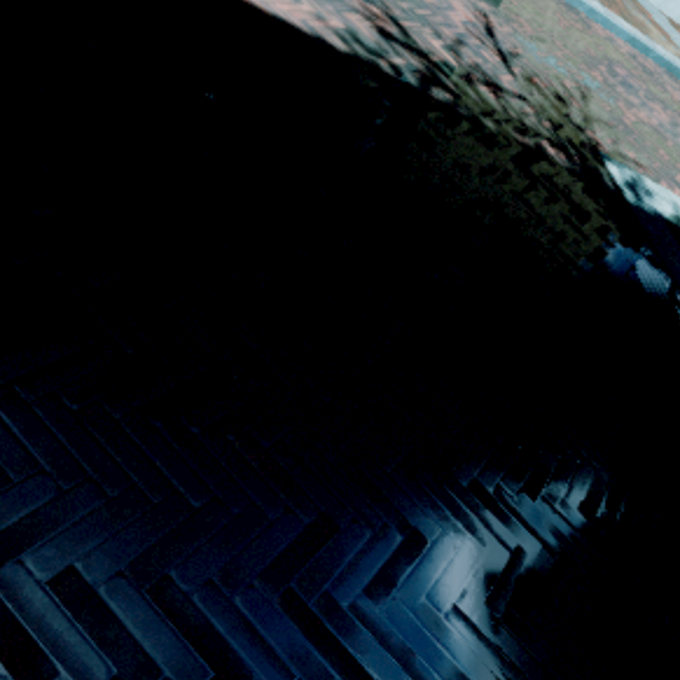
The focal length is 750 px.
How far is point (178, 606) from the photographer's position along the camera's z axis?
2052 millimetres

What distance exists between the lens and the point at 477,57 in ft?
21.8

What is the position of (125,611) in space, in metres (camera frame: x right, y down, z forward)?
(-0.51, 0.65, 1.98)

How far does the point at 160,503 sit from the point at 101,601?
0.31m

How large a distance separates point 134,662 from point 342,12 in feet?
15.9

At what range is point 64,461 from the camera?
215cm

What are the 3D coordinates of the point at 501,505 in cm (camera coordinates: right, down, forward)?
(64, 63, 290)

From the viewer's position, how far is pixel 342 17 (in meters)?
5.44

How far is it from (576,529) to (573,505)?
0.39 ft

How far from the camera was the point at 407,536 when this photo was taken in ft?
8.44

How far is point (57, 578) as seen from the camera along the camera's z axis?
195cm

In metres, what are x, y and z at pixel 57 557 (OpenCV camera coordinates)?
(-0.67, 0.52, 1.99)

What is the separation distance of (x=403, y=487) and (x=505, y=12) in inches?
295

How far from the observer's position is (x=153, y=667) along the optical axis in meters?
1.93

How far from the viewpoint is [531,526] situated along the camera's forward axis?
2.91 metres

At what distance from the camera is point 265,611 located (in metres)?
2.16
